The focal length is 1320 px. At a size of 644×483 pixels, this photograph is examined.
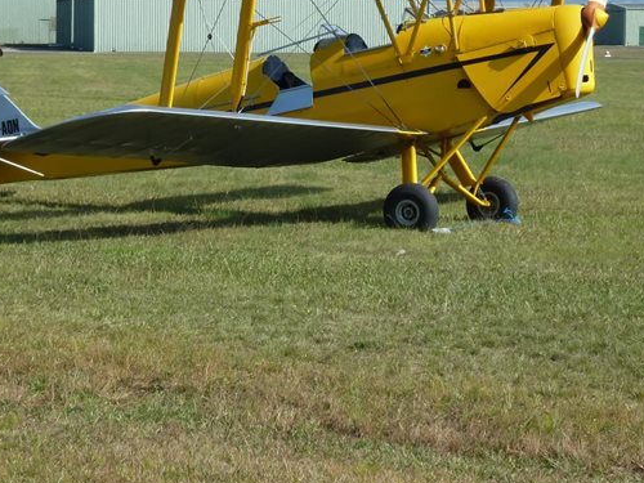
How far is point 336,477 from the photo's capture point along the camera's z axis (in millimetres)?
4792

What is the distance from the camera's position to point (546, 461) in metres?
5.21

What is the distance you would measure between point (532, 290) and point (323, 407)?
2887 mm

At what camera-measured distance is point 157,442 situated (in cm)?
523

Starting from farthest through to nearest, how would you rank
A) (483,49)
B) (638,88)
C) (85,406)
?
(638,88) > (483,49) > (85,406)

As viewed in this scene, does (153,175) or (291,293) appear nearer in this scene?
(291,293)

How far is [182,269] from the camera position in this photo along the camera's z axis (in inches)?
356

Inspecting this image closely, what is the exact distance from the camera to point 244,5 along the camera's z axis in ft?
36.4

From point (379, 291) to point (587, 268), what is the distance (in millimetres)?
1769

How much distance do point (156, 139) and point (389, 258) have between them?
2183mm

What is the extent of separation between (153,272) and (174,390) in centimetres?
291

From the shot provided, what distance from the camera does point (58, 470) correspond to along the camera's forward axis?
4744 mm

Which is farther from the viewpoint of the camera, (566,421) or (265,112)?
(265,112)

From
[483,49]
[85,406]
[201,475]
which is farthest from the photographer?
[483,49]

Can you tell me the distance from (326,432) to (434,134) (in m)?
6.46

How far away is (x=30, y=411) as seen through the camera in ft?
18.7

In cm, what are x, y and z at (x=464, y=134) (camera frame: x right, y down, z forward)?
(126, -95, 1172)

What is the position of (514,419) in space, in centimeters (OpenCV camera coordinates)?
(81, 75, 561)

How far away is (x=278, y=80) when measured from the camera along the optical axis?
39.5ft

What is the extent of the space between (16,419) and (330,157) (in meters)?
6.69

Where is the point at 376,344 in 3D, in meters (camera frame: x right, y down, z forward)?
(0.29, 0.54, 7.00)

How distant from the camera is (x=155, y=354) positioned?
656cm

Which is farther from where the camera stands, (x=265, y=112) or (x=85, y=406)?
(x=265, y=112)
